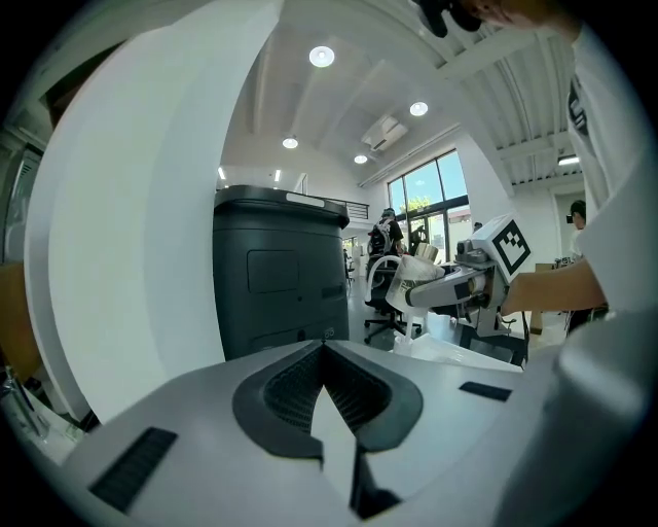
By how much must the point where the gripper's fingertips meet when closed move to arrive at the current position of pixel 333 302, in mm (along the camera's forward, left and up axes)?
(399, -20, -76)

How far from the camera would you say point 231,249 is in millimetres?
327

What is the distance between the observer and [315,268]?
46.1 centimetres

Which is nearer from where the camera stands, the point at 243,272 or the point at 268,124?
the point at 243,272

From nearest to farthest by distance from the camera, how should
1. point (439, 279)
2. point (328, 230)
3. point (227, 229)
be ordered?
point (439, 279)
point (227, 229)
point (328, 230)

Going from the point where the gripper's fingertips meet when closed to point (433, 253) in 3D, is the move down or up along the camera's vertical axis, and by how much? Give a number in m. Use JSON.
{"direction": "up", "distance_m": 0.067}

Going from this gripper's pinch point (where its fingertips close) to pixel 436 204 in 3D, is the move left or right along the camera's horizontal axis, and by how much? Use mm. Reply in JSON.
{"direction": "right", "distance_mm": 3174}

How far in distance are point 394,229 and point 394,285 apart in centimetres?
163.8

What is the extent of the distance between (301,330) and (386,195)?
605.2cm

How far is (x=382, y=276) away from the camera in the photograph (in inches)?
52.19

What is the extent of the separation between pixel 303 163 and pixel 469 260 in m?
5.774

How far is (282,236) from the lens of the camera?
398 millimetres

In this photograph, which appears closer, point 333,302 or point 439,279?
point 439,279

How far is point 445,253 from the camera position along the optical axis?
11.918 ft

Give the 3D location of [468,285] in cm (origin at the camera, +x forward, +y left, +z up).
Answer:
(14.3, -16.8, -2.6)

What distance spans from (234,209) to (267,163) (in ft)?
17.876

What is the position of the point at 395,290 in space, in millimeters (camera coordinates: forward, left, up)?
(201, -96, -38)

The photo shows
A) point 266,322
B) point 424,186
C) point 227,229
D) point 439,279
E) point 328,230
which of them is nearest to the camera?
point 439,279

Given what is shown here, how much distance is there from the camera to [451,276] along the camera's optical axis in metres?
0.158

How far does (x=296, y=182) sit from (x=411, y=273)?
19.150 ft

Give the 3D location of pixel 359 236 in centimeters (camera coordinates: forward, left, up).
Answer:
(574.6, -128.6, 104.2)

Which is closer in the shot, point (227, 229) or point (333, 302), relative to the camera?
point (227, 229)

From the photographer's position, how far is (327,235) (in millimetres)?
487

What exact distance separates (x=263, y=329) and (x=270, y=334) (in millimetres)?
25

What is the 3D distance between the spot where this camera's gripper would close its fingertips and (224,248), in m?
0.328

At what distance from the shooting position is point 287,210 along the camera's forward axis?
39.0 cm

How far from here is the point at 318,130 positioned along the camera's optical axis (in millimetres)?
3859
